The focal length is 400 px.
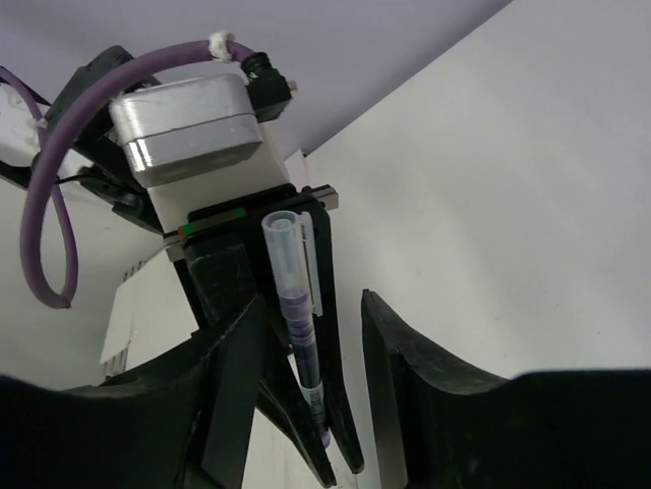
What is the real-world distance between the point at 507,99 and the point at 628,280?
0.27m

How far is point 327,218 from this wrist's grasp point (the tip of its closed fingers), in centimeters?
4.0

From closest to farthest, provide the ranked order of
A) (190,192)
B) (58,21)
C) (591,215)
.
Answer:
(190,192), (591,215), (58,21)

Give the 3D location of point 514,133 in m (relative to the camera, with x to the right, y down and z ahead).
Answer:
(0.217, -0.132, 0.464)

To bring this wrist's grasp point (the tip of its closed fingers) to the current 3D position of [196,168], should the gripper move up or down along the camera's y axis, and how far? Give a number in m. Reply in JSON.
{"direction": "up", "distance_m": 0.045}

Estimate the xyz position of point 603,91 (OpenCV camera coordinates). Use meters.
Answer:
(0.289, -0.163, 0.416)

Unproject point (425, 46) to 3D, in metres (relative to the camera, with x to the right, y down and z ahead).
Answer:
(0.154, -0.316, 0.628)

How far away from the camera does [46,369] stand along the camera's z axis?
1.28 m

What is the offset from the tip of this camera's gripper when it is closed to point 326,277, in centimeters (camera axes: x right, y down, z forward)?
(0.5, -0.6, 2.9)

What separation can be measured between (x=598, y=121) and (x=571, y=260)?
15.6 centimetres

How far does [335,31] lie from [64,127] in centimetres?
53.4

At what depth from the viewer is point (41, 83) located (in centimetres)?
60.2

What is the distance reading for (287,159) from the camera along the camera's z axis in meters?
0.75

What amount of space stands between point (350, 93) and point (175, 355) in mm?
657

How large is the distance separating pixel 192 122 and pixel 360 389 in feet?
1.24

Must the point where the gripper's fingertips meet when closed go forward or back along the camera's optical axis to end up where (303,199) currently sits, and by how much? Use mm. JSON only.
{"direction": "forward", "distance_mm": 28}

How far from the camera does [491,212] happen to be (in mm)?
435

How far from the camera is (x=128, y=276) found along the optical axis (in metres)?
1.00

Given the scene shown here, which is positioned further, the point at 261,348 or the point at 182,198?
the point at 182,198

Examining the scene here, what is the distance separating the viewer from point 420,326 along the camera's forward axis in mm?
427

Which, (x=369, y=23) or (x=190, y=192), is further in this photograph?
(x=369, y=23)

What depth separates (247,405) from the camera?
0.11m

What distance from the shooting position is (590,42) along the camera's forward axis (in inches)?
17.93

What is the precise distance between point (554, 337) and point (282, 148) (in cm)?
55.5

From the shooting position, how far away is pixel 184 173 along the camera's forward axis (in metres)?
0.13

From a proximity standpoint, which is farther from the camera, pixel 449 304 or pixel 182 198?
pixel 449 304

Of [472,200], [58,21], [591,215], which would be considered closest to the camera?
[591,215]
